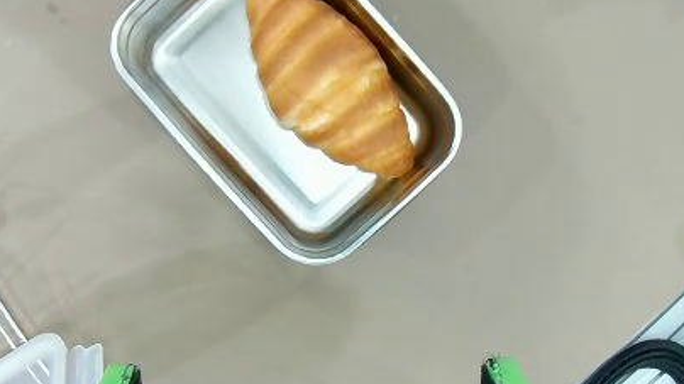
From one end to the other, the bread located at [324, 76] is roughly 137 millimetres.
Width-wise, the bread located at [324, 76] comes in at 69 millimetres.
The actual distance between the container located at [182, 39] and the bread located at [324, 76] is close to 103 millimetres.
